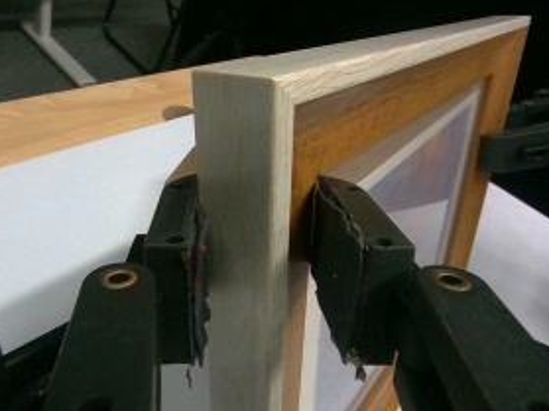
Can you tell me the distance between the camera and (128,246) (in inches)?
10.60

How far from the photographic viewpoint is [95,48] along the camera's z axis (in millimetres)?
1691

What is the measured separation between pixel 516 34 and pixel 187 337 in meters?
0.269

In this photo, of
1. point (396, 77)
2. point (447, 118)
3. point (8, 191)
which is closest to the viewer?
point (396, 77)

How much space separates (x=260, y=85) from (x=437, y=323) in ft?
0.158

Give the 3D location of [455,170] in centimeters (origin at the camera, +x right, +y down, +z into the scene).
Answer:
(9.5, -1.9, 24.0)

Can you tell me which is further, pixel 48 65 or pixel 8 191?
pixel 48 65

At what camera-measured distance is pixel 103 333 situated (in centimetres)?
5.6

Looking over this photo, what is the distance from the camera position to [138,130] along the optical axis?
362 mm

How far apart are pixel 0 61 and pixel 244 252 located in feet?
5.566

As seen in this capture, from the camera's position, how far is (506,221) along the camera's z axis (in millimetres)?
489

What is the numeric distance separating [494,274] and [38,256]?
0.373 metres

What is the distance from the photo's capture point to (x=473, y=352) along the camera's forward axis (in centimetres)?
5.9

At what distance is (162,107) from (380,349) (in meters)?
0.406

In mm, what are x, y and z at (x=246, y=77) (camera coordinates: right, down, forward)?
(-5, -24, 79)

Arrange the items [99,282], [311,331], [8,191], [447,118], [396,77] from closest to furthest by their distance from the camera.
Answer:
[99,282] < [311,331] < [396,77] < [447,118] < [8,191]

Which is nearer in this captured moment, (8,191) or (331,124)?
(331,124)

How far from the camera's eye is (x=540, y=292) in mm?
411

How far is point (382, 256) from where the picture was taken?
0.248 ft

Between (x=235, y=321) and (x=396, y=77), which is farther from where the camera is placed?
(x=396, y=77)

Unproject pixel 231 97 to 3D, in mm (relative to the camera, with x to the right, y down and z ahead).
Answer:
(-9, -21, 82)

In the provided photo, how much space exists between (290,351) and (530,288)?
0.377m

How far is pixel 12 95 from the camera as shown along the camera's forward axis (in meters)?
1.285
